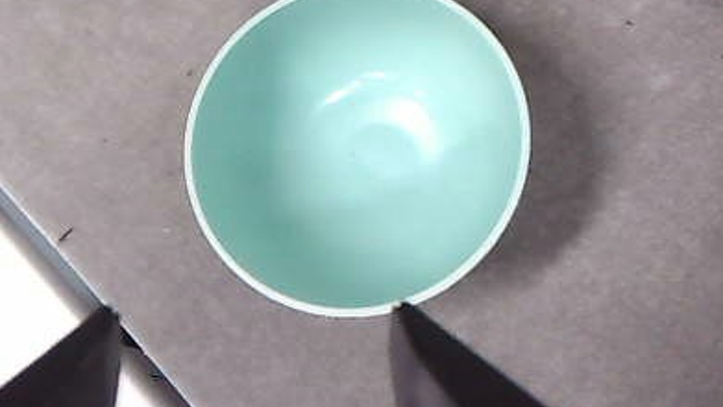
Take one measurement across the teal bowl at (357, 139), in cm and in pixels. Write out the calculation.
Physical size ≈ 12.3 cm
Opposite edges: (191, 202), (522, 91)
Size in pixels = √((522 − 191)² + (202 − 91)²) = 349 px
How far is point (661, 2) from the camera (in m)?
0.319
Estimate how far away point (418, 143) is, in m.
0.331
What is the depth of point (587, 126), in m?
0.317
